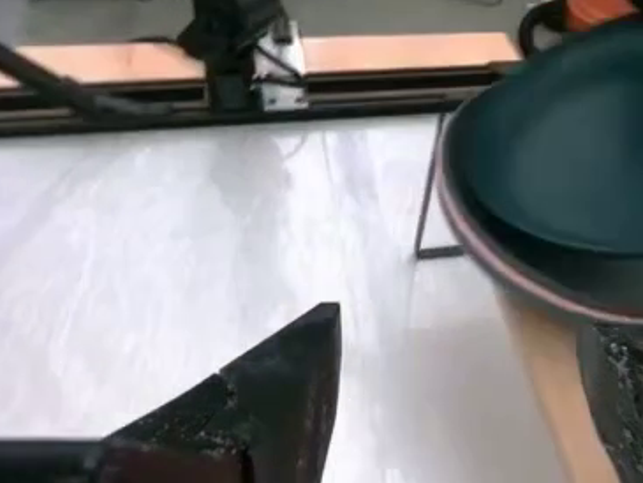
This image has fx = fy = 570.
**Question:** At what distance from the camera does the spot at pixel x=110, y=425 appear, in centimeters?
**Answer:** about 42.2 centimeters

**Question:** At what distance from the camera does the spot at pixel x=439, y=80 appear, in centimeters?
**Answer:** about 67.3 centimeters

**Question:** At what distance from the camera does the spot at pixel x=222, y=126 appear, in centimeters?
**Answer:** about 62.9 centimeters

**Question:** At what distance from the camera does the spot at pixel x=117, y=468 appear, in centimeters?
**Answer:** about 4.2 centimeters

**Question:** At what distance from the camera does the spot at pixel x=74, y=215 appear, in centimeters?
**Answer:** about 54.6 centimeters

